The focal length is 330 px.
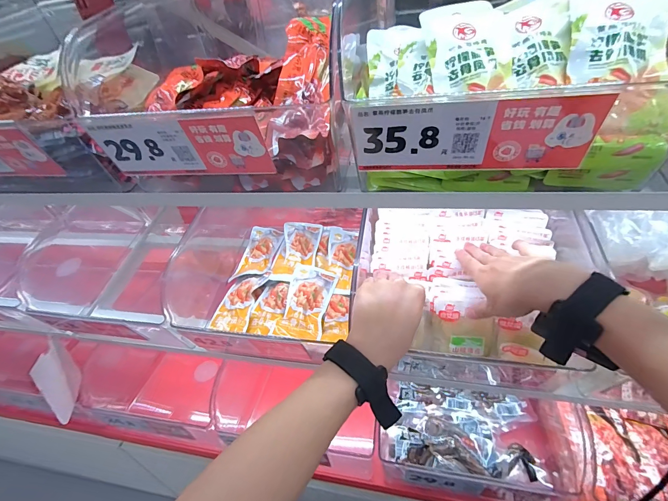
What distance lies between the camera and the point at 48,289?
736 mm

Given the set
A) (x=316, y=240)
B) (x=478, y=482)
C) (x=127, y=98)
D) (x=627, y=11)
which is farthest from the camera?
(x=316, y=240)

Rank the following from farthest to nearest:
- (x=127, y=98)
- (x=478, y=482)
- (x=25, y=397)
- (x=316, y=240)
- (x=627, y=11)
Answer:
(x=25, y=397) → (x=316, y=240) → (x=478, y=482) → (x=127, y=98) → (x=627, y=11)

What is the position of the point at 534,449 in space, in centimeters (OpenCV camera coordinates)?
(30.1, 29.9, 48.9)

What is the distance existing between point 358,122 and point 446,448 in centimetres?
46.3

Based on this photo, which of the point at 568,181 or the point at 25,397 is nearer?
the point at 568,181

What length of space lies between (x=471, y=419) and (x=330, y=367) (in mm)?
350

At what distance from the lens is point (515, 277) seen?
302mm

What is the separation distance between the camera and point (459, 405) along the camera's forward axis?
53.2 cm

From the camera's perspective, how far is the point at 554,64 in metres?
0.256

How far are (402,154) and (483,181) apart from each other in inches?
3.13

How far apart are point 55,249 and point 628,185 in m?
0.959

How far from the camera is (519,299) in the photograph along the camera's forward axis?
29.4cm

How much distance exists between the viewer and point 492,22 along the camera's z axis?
10.81 inches

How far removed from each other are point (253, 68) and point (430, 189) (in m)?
0.249

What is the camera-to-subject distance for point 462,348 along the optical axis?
40.0 centimetres

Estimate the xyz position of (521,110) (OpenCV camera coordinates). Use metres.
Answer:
(0.128, -0.095, 0.223)

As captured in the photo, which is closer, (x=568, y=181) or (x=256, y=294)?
(x=568, y=181)

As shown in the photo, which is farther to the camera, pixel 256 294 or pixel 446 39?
pixel 256 294

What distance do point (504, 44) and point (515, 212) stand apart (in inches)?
9.73

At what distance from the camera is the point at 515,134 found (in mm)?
238

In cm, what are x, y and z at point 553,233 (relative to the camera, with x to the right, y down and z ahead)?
(28.7, -2.3, 42.7)

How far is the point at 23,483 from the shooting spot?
1.263 m
